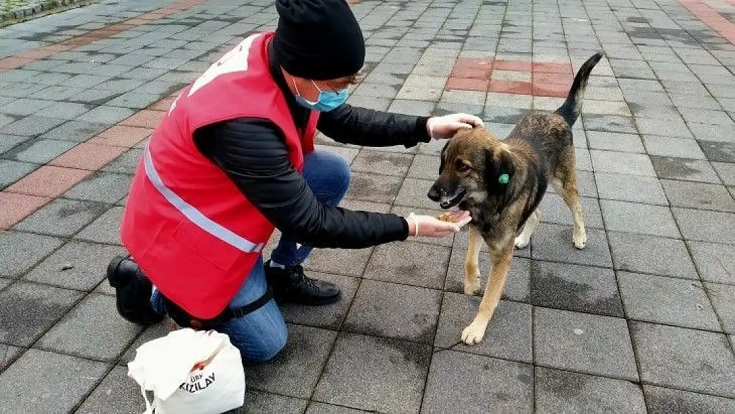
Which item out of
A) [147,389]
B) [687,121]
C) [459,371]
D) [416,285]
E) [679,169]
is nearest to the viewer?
[147,389]

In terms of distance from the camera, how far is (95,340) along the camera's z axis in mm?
3049

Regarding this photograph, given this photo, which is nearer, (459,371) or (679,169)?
(459,371)

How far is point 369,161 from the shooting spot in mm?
5270

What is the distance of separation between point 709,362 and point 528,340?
3.13 ft

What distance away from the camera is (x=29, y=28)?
9938mm

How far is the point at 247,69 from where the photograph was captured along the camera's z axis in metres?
2.38

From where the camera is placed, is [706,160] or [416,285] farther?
[706,160]

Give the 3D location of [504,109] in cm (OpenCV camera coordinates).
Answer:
(166, -118, 650)

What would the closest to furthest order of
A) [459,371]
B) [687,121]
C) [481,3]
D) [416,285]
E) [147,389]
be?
[147,389], [459,371], [416,285], [687,121], [481,3]

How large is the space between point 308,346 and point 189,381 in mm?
889

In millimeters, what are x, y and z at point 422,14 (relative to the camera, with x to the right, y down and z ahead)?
(1195, -4202, 11758)

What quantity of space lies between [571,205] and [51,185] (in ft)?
14.2

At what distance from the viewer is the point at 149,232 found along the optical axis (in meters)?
2.56

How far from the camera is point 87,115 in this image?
621 centimetres

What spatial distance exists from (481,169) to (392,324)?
1070mm

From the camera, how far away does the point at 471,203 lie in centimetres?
310

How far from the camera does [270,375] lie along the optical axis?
2.87 metres

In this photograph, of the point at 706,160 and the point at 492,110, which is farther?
the point at 492,110

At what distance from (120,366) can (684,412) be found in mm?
2893

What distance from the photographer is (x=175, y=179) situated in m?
2.43

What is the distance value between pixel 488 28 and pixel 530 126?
7.40 m

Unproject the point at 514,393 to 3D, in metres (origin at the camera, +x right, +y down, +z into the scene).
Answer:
(0.75, 0.95, 2.75)
